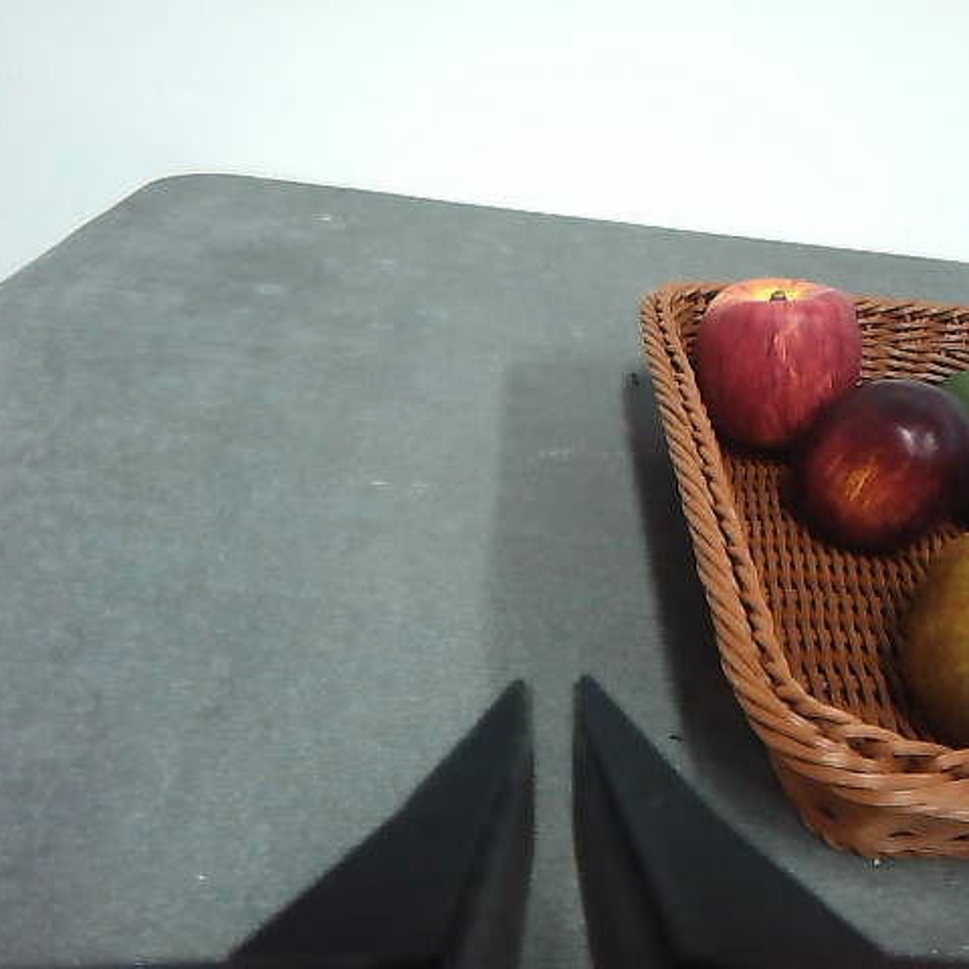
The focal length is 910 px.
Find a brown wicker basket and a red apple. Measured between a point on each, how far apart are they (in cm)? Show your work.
Brown wicker basket: at (806, 610), depth ≈ 31.6 cm
Red apple: at (778, 342), depth ≈ 36.2 cm
Gap across the image ≈ 10.0 cm
Depth gap = 36.2 − 31.6 = 4.6 cm
Distance = √(gap across the image² + depth gap²) = √(10.0² + 4.6²) = 11.0 cm
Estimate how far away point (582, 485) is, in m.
0.38
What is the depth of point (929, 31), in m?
0.63
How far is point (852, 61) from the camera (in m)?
0.64
